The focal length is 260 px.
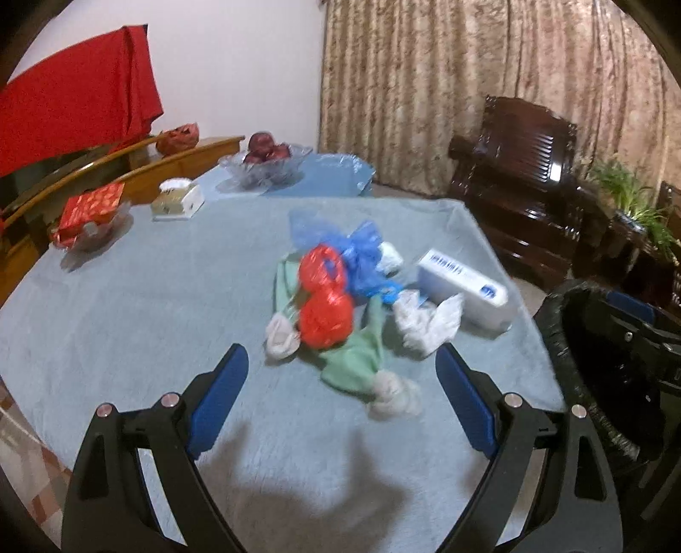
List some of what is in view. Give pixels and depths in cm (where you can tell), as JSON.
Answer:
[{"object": "green cloth", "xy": [356, 360], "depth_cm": 21.4}, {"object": "red bag", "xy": [326, 298], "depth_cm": 22.1}, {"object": "red packet", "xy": [90, 212]}, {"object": "crumpled blue bag", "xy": [361, 255], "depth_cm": 27.5}, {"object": "small white box", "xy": [176, 200], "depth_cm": 48.4}, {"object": "blue-clothed table", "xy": [127, 322], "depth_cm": 26.3}]

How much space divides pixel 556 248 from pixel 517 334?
1.15 meters

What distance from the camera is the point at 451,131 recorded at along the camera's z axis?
172.9 centimetres

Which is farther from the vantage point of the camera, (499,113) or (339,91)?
(339,91)

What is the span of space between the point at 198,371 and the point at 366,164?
101.9 centimetres

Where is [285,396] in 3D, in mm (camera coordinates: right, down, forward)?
(-50, 104, 212)

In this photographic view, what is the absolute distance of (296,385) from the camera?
22.1 cm

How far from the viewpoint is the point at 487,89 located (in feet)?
4.31

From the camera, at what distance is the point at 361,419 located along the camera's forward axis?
0.20 meters

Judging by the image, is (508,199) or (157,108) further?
(508,199)

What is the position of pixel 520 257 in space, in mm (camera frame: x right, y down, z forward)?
(917, -109, 1121)

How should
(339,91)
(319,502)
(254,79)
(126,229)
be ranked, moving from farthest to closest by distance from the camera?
(339,91), (254,79), (126,229), (319,502)

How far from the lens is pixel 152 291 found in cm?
31.6

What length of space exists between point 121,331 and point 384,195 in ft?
6.83

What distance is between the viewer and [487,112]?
130.9cm

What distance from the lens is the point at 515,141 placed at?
1303mm

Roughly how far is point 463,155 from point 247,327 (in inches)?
50.66

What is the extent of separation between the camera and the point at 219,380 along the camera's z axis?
8.1 cm
